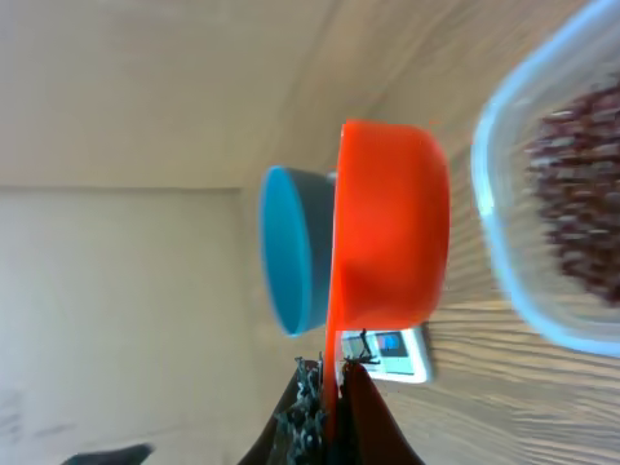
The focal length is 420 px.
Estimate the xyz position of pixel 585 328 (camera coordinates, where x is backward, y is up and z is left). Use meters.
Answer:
(-0.151, -0.037, -0.105)

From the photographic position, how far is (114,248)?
3.549 feet

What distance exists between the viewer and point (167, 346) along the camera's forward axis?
1108 mm

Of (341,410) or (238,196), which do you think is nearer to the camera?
(341,410)

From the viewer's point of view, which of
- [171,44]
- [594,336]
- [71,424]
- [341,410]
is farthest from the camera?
[71,424]

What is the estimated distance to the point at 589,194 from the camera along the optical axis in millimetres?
168

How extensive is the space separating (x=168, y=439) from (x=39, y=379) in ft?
1.092

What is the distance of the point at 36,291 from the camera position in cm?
101.0

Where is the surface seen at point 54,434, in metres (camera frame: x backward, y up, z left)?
(-0.996, -0.460, 0.577)

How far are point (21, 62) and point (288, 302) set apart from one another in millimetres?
468

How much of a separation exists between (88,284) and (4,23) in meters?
0.688

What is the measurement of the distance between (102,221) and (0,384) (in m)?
0.410

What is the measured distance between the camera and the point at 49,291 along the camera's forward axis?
3.347 ft

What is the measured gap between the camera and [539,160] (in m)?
0.188

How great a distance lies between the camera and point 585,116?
0.168 metres

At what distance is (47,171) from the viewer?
3.022 feet
